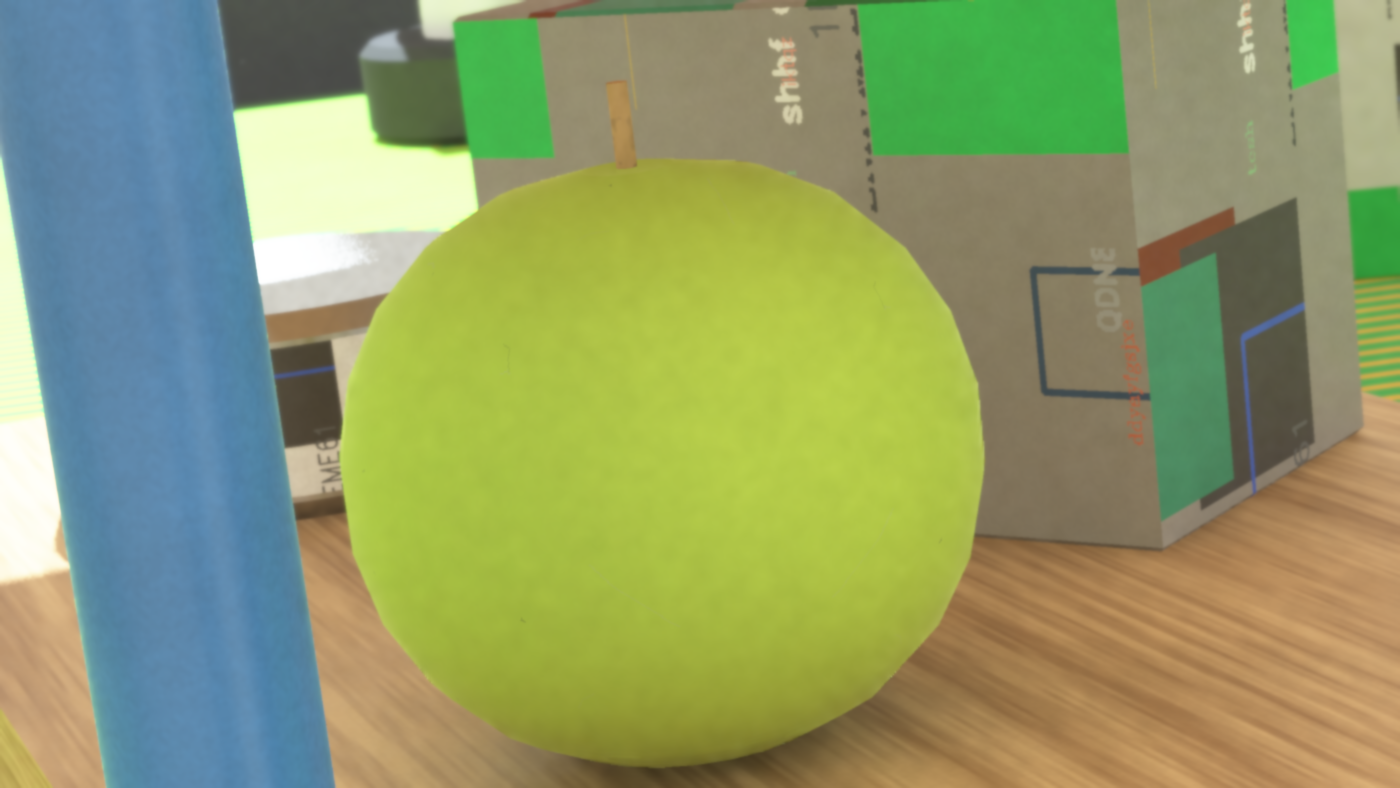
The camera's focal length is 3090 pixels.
The point at [241, 365] — depth?
10.5 inches
What's the front-to-back distance from the point at [282, 769] to the point at [1124, 481], relative to the camera?
6.4 inches
From this vantage point, how far off is the point at [427, 458]?
13.6 inches
